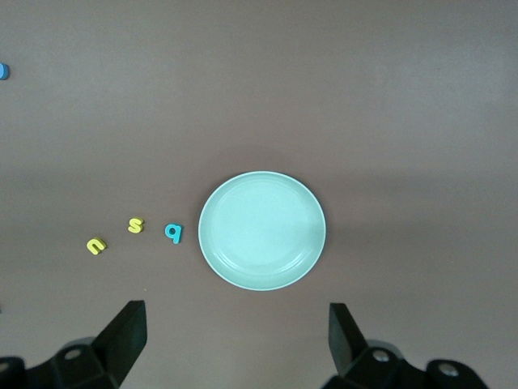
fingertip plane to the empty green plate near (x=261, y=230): 34.4 centimeters
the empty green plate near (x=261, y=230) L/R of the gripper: right
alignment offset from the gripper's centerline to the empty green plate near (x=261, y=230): 1.5 centimeters to the right / 3.7 centimeters down
